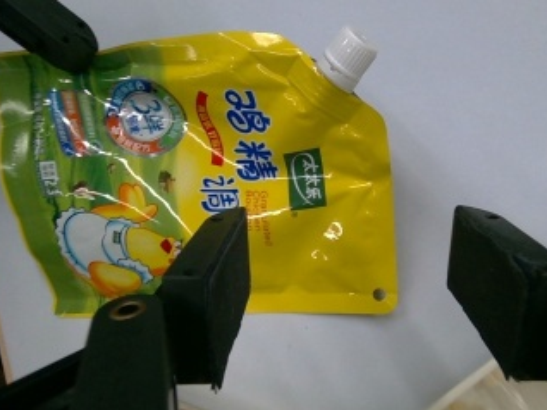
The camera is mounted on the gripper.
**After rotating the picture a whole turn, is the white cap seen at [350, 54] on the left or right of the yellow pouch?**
right

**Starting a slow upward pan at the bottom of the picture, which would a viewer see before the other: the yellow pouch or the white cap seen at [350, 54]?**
the yellow pouch

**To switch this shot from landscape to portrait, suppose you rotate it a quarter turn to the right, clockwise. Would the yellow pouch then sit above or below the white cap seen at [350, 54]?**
above

